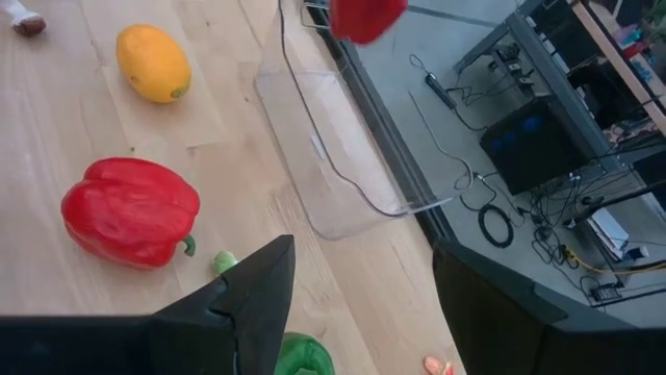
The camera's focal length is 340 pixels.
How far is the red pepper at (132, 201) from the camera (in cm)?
23.4
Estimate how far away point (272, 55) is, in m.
0.446
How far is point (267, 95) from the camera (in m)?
0.415
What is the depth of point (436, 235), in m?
0.449
